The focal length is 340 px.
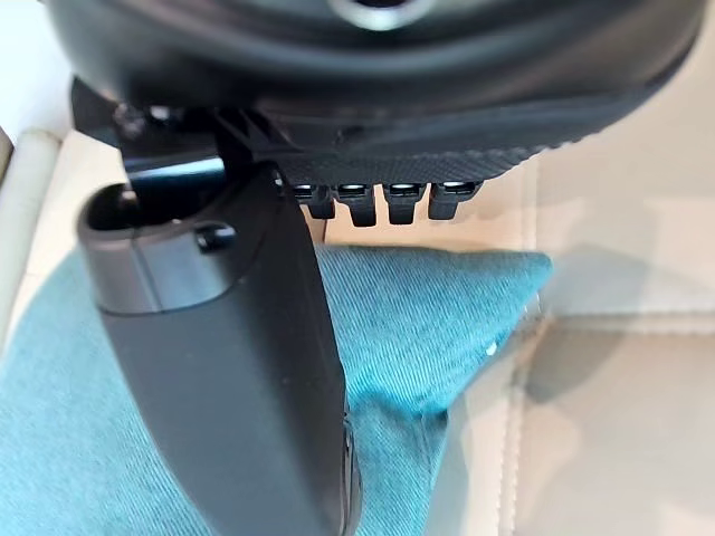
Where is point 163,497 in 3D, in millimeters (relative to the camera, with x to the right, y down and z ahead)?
(-84, 95, 142)

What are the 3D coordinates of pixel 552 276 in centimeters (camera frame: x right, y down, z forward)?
(9.5, 0.2, 17.1)

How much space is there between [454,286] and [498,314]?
0.074ft

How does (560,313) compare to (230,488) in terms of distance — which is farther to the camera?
(560,313)

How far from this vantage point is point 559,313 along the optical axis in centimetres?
16.5

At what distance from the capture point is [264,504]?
62 millimetres

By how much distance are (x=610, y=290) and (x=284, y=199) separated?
153mm

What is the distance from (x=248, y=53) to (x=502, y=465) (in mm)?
196

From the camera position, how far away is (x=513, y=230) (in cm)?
19.4

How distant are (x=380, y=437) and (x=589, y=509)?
0.089 m

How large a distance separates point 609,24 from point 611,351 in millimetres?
144

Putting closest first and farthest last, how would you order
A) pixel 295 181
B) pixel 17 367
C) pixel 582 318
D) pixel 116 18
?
1. pixel 116 18
2. pixel 295 181
3. pixel 582 318
4. pixel 17 367

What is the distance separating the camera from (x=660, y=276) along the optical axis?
5.38 inches

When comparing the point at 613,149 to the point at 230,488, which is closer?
the point at 230,488

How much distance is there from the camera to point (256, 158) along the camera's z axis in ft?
0.202

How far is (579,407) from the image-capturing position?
5.91 inches

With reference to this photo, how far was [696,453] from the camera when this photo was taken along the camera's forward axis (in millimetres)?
116

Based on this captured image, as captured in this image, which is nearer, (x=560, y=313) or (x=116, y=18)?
(x=116, y=18)

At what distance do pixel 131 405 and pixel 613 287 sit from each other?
225 mm

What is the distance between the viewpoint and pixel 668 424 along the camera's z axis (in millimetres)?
125

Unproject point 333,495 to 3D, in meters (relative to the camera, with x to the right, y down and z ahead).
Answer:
(-0.006, 0.046, 0.070)

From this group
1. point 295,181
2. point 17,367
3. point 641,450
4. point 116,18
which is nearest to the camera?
point 116,18

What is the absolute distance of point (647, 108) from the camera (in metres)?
0.153
